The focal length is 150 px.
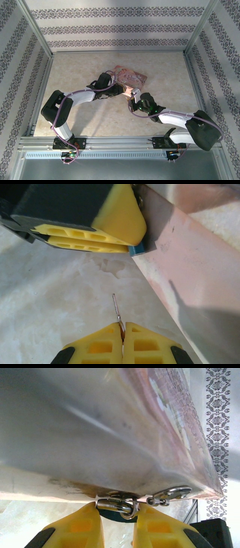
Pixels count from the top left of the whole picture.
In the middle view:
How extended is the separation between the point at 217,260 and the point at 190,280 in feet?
0.06

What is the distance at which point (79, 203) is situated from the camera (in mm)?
70

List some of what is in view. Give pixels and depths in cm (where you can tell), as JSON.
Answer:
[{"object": "padlock", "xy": [136, 250], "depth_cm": 10.4}, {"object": "key", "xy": [116, 305]}]

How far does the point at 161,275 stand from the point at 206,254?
4.2 cm

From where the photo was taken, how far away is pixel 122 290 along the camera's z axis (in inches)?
7.69

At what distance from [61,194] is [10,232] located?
37.5cm

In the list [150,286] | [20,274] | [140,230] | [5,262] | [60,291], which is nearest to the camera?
[140,230]

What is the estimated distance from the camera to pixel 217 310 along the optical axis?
70 mm

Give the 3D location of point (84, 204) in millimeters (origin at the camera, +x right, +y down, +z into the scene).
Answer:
(-17, -34, 71)

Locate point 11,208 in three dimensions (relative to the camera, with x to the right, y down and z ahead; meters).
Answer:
(-0.052, -0.033, 0.071)

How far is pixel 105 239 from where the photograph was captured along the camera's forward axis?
89 mm

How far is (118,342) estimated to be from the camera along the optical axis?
6.7 centimetres

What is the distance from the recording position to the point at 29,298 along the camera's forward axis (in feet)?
0.75

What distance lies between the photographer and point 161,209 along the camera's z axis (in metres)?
0.09

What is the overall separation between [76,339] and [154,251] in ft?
0.46

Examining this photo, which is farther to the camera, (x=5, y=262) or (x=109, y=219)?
(x=5, y=262)

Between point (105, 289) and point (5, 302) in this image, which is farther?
point (5, 302)

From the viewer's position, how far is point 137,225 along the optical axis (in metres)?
0.09
